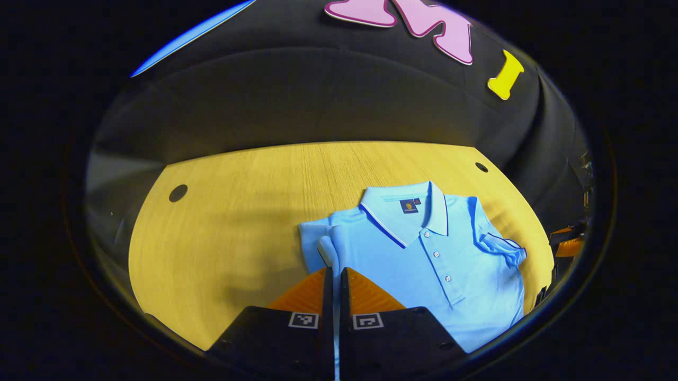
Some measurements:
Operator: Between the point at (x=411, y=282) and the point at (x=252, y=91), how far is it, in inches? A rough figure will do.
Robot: I'd say 15 in.
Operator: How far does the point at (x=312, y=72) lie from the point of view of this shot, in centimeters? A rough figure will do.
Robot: I'd estimate 20 cm.
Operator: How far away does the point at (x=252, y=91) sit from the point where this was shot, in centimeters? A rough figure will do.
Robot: 20 cm.
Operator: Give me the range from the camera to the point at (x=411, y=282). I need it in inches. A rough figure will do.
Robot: I'd say 7 in.
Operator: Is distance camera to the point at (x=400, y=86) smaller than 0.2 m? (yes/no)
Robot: no
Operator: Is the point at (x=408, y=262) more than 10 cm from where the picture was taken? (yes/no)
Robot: yes
